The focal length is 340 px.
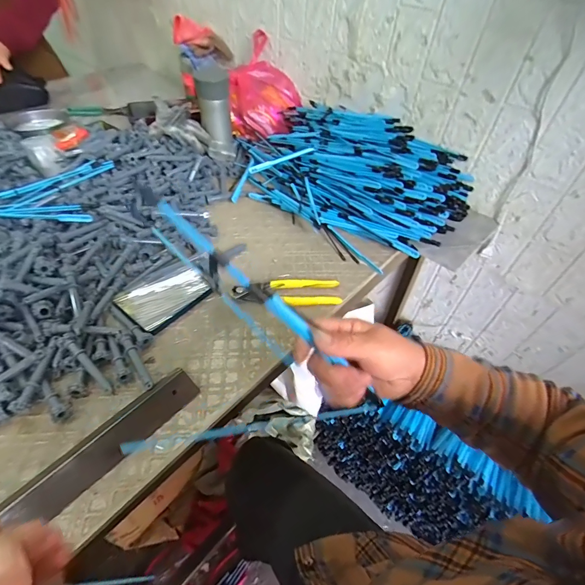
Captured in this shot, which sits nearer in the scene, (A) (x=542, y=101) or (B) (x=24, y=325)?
(B) (x=24, y=325)

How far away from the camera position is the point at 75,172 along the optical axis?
1.976 feet

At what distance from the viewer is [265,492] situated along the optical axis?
0.530 metres

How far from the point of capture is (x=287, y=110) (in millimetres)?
804

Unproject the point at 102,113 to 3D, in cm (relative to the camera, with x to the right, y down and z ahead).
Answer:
(-52.4, -49.2, 93.7)

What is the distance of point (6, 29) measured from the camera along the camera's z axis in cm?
92.5

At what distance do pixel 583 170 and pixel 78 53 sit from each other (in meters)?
1.800

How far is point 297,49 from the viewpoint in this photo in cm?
77.3

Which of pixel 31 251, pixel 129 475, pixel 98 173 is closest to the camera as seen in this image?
pixel 129 475

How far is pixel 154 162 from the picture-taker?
672 mm

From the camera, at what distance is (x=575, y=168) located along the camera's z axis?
20.80 inches

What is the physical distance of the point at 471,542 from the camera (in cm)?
27.0

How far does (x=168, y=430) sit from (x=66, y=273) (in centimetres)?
26.5

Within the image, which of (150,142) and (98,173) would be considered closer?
(98,173)

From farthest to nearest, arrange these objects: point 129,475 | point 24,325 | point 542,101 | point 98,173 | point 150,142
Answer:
1. point 150,142
2. point 98,173
3. point 542,101
4. point 24,325
5. point 129,475

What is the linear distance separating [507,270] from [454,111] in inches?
13.06

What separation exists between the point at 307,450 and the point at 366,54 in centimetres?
94.7

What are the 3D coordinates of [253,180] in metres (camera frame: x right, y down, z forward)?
(-0.083, -0.238, 0.719)

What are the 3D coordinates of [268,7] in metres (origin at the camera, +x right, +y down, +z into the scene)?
(-0.053, -0.639, 0.763)

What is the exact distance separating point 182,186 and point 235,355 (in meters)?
0.384

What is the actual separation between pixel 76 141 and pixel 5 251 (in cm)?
29.6

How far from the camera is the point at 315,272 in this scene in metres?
0.565

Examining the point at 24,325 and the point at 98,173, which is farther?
the point at 98,173
